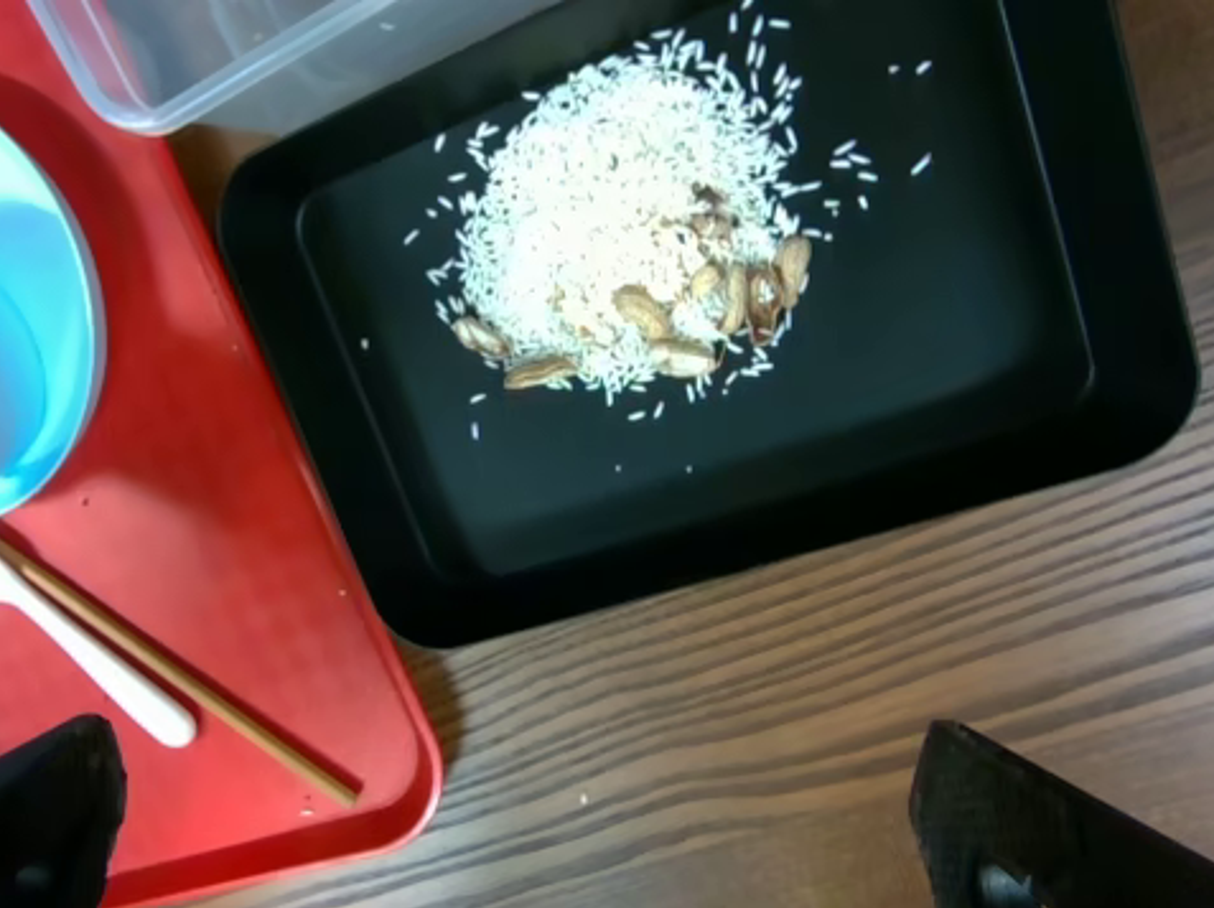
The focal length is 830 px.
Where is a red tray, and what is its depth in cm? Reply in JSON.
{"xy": [181, 520], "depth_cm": 35.6}
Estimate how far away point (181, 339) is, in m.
0.34
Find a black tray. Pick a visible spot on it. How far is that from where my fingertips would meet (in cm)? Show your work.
Where the fingertips would meet: at (514, 759), depth: about 9.5 cm
Black tray: at (986, 377), depth: about 27.7 cm
Forward = object depth - fingertip depth = 27.7 - 9.5 = 18.2 cm
Right of the fingertips: about 15.8 cm
Down from the fingertips: about -6.1 cm
Total distance = sqrt(forward^2 + right^2 + down^2) = sqrt(18.2^2 + 15.8^2 + (-6.1)^2) = 24.9 cm
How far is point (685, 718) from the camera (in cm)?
33.1
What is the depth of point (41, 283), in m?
0.34
